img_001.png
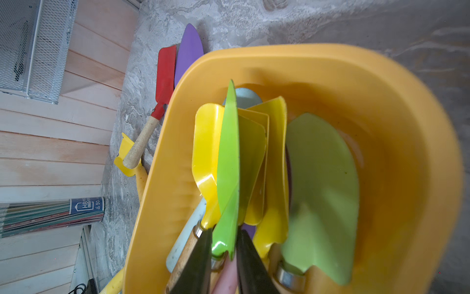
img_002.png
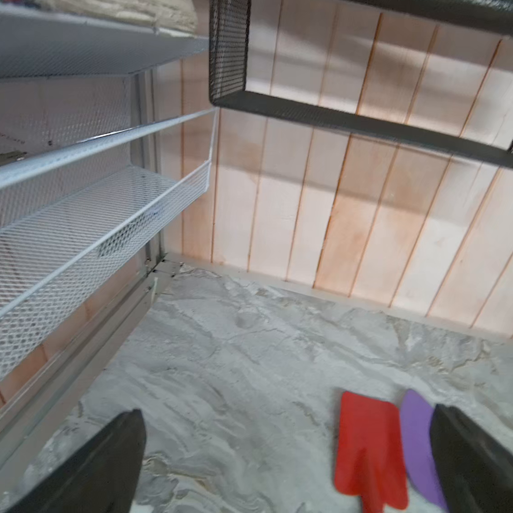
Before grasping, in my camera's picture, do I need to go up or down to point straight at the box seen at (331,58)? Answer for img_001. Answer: Up.
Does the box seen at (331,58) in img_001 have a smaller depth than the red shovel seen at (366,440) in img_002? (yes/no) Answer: Yes.
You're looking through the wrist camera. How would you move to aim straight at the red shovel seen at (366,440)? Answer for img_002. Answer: Right: 7.9 centimeters, down: 21.2 centimeters.
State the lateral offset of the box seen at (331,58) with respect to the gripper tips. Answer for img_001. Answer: Right: 4.3 centimeters.
